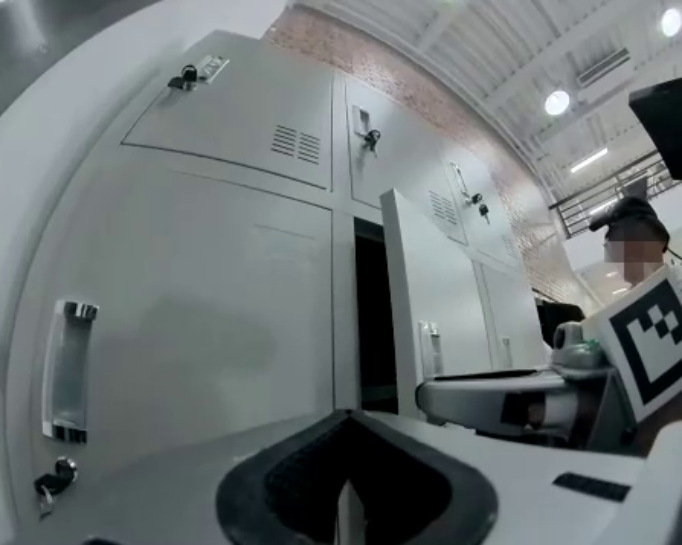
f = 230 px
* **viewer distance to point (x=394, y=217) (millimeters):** 227
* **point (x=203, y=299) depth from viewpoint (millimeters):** 172
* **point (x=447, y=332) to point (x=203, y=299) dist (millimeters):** 236
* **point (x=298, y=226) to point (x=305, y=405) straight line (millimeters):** 177
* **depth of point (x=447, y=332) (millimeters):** 225
